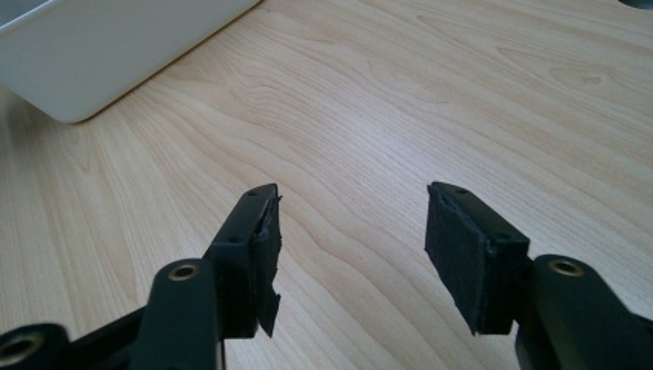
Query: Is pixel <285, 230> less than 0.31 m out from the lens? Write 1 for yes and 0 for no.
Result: 1
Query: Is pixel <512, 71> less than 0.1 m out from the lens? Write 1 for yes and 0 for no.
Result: 0
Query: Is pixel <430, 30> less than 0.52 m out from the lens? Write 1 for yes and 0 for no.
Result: 1
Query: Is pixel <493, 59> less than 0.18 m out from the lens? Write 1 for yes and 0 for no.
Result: 0
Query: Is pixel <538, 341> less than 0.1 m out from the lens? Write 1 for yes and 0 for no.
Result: 1
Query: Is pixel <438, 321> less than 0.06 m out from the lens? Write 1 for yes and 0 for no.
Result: 0
